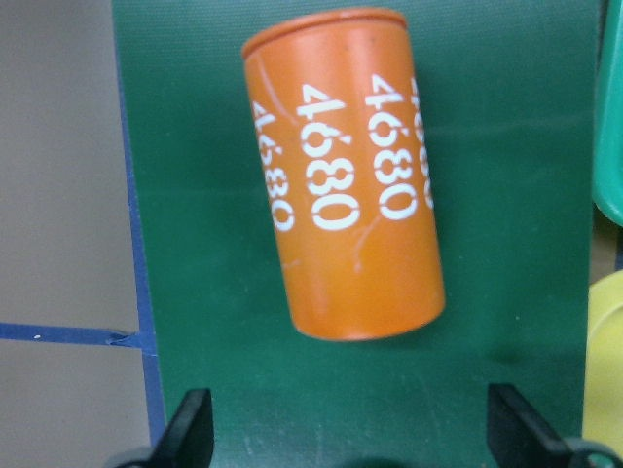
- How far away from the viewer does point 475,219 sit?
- Roughly 5.7 inches.
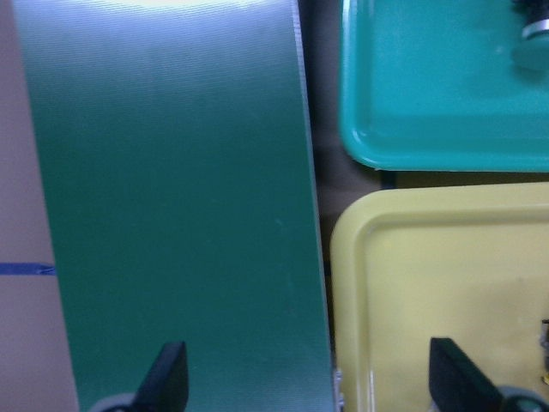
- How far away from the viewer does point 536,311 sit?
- Roughly 10.3 inches.
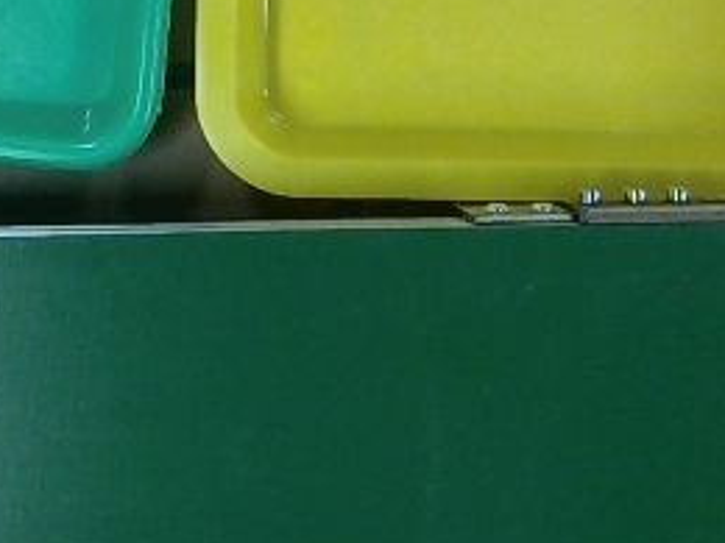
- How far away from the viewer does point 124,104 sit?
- Roughly 17.7 inches.
